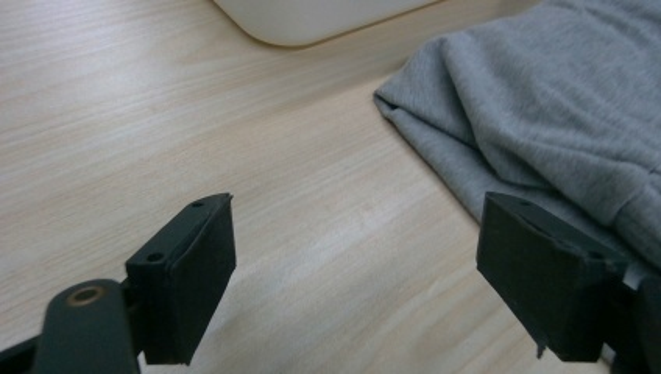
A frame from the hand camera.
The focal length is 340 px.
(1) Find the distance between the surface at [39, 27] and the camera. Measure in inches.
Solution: It's roughly 7.1 inches from the lens.
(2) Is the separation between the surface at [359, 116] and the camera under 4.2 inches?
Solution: no
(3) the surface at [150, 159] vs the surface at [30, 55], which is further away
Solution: The surface at [30, 55].
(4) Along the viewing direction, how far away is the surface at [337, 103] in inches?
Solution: Roughly 6.9 inches.
